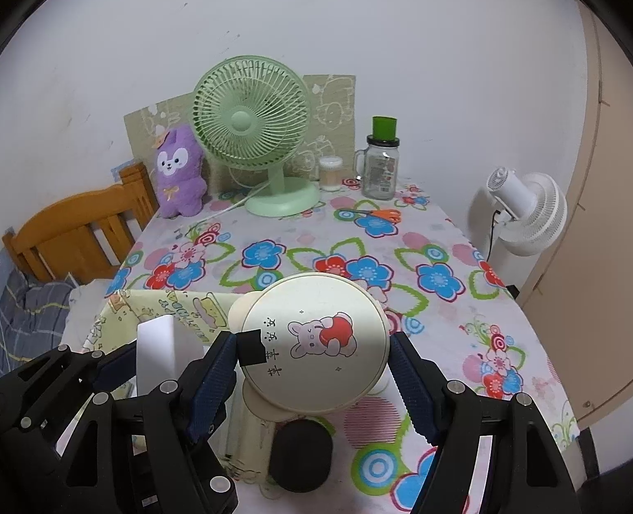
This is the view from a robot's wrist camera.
**Question:** How much extra depth does point (405,202) have over point (370,404)?
**Answer:** Point (405,202) is farther by 33.0 cm.

**Question:** Of point (202,164) and point (289,333), is the latter farther from the camera? Write 1 for yes and 0 for no.
**Answer:** 0

**Question:** Work out whether point (342,322) or point (391,403) is the more distant one.
**Answer:** Point (391,403) is farther.

**Question:** Looking at this photo, what's the depth of point (424,361)?
**Answer:** Roughly 8.8 cm.

**Question:** how far away is point (391,403) from point (424,361)
**Answer:** Estimated: 17.9 cm.

